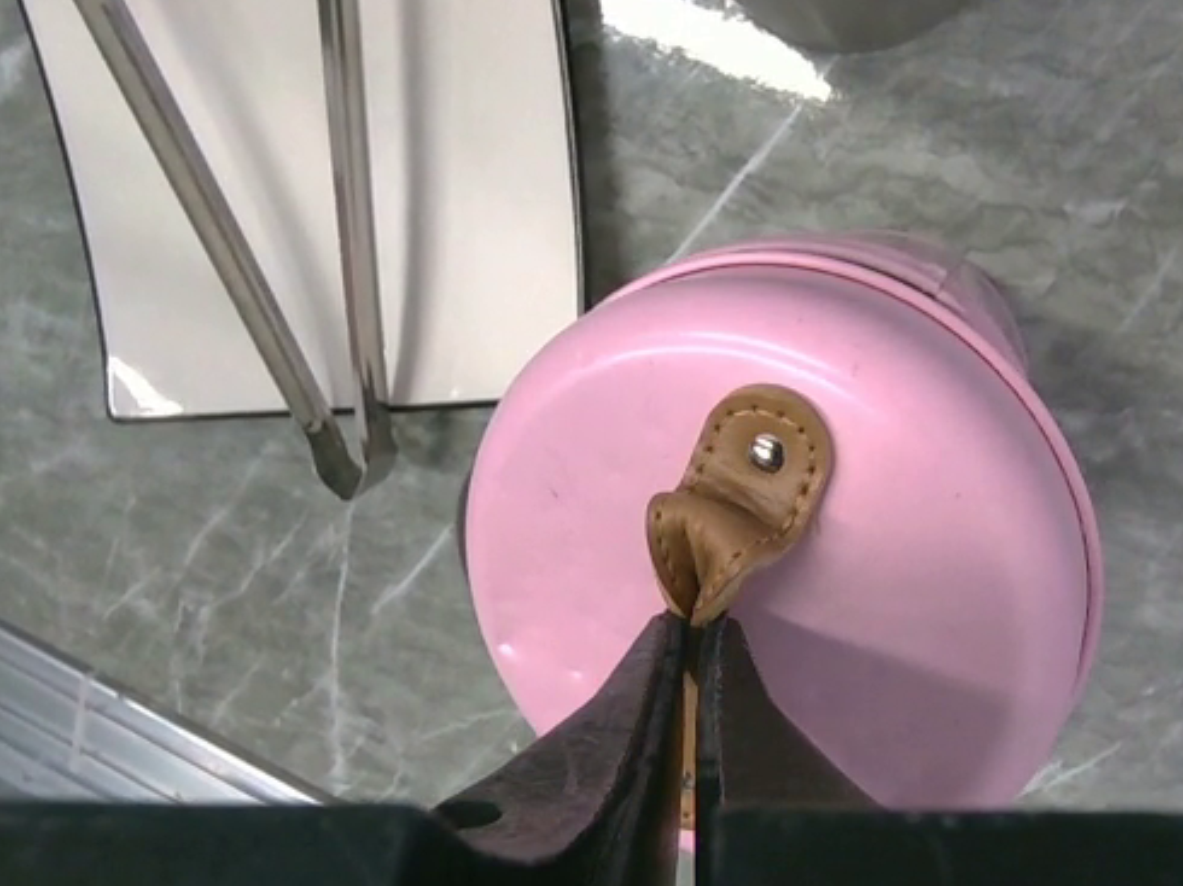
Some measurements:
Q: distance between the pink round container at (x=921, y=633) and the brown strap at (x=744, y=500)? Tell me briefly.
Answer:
Roughly 33mm in a straight line.
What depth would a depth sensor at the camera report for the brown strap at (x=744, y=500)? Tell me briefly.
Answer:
137mm from the camera.
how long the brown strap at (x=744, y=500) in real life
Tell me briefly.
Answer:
around 35mm
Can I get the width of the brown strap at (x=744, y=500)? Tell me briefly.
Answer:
Looks like 19mm.
